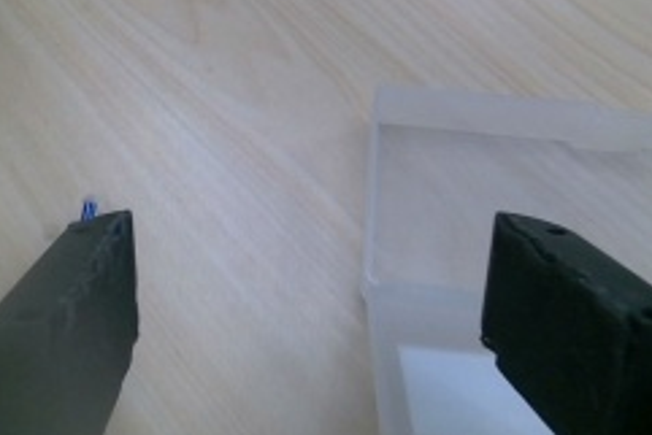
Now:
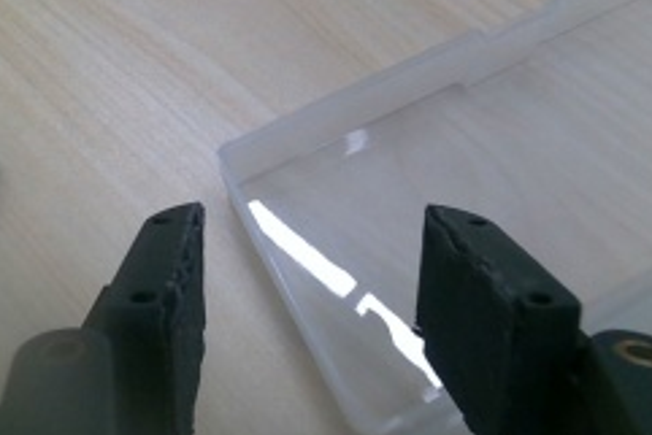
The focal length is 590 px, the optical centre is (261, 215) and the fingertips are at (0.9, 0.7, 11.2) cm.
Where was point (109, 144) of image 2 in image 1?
[215, 230]
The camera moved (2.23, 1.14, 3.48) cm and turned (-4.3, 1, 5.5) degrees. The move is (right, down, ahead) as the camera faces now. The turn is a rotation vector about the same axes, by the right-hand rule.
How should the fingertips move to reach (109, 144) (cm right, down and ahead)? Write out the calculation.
Match in image 1: (215, 230)
Lens distortion: small
Corrected for the turn = (215, 230) rotated by (4.3, -1, -5.5) degrees = (204, 191)
Parallax in x = 204 - 109 = 95 px
Pixels from centre = 204 - 261 = -57 px
Depth = (focal length × move right - pixels from centre × move ahead) / parallax = (590 × 2.23 - (-57) × 3.48) / 95 = (1315.7 - (-198.36)) / 95 = 1514.06 / 95 = 15.9 cm
Right of the camera = (x - centre x) × depth / focal length = (109 - 261) × 15.9 / 590 = -4.1 cm
Down from the camera = (y - centre y) × depth / focal length = (144 - 215) × 15.9 / 590 = -1.9 cm
From the fingertips = (right, down, depth) - fingertips = (-4.1, -1.9, 15.9) - (0.9, 0.7, 11.2) = (-5.0, -2.6, 4.7) cm
Between the fingers? no
